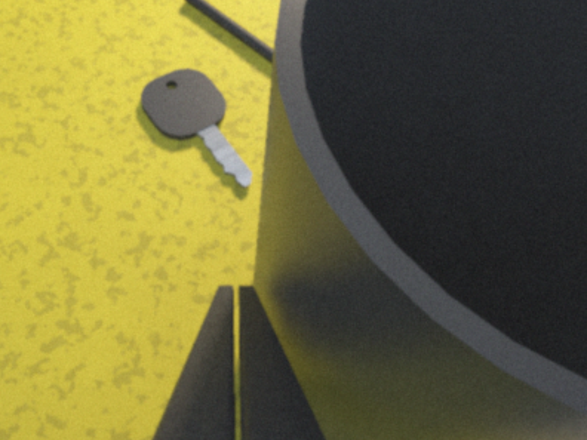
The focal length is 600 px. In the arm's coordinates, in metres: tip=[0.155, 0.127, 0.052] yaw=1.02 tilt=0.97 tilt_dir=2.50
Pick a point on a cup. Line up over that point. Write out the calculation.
Cup: at (495, 175)
Going straight down, the gripper lands at: (212, 383)
Offset right in the image: about 0.060 m
Offset up in the image: about 0.033 m
Image right, in the arm's axes = (cos(yaw), sin(yaw)) = (cos(1.02), sin(1.02)) = (0.523, 0.852)
Image up, in the arm's axes = (-sin(yaw), cos(yaw)) = (-0.852, 0.523)
Move = offset right * image right + offset up * image up = 0.060 * (0.523, 0.852) + 0.033 * (-0.852, 0.523) = (0.003, 0.068) m
New position = tip + move = (0.155, 0.127) + (0.003, 0.068) = (0.158, 0.195) m
Length of the move = sqrt(0.003^2 + 0.068^2) = 0.068 m
Lined up to begin with (within 0.02 m)? 0.068 >= 0.02, so no
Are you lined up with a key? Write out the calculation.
Key: at (193, 116)
Going straight down, the gripper lands at: (212, 383)
Offset right in the image: about -0.007 m
Offset up in the image: about 0.085 m
Image right, in the arm's axes = (cos(yaw), sin(yaw)) = (cos(1.02), sin(1.02)) = (0.523, 0.852)
Image up, in the arm's axes = (-sin(yaw), cos(yaw)) = (-0.852, 0.523)
Move = offset right * image right + offset up * image up = -0.007 * (0.523, 0.852) + 0.085 * (-0.852, 0.523) = (-0.076, 0.038) m
New position = tip + move = (0.155, 0.127) + (-0.076, 0.038) = (0.079, 0.165) m
Length of the move = sqrt((-0.076)^2 + 0.038^2) = 0.085 m
Lined up (within 0.02 m)? 0.085 >= 0.02, so no
